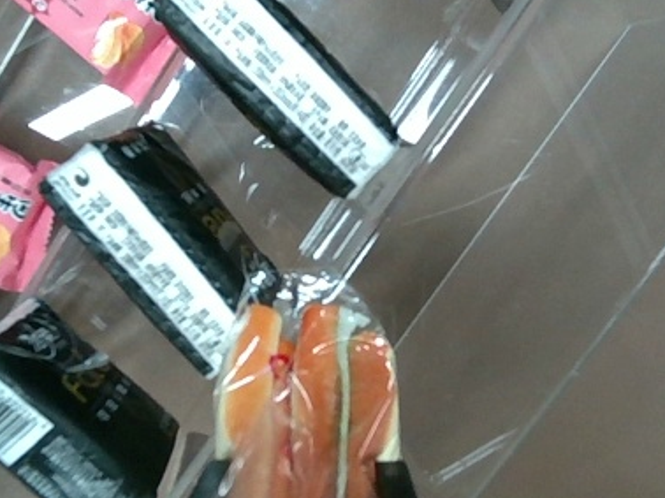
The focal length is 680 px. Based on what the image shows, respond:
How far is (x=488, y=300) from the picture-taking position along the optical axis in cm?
34.7

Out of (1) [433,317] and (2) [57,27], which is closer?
(2) [57,27]

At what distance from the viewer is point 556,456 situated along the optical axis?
365mm

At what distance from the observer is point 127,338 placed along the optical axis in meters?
0.341

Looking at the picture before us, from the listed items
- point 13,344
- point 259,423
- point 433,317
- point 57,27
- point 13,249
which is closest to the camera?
point 259,423

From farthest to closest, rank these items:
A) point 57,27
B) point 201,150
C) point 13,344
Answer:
point 201,150, point 57,27, point 13,344

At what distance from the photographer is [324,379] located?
0.163 metres

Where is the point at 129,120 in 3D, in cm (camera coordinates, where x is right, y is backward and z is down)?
(-9.6, -32.6, -6.1)

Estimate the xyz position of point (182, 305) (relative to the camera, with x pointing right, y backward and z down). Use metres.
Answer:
(-0.044, -0.199, 0.016)

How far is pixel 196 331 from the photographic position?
0.201m

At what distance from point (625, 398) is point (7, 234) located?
1.026ft

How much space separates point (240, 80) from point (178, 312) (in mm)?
69

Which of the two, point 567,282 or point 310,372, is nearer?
point 310,372

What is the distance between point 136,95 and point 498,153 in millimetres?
172

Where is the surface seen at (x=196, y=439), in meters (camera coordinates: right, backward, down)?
(-0.053, -0.263, 0.074)

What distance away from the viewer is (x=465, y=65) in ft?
1.064

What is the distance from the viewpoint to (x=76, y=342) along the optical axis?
9.33 inches

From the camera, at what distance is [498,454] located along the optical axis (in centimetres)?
36.4

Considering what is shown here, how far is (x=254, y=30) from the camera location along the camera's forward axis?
183 millimetres

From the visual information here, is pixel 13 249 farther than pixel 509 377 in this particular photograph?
No

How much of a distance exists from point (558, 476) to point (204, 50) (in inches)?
11.88

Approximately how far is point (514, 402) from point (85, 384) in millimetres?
228

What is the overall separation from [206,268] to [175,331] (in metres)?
0.022
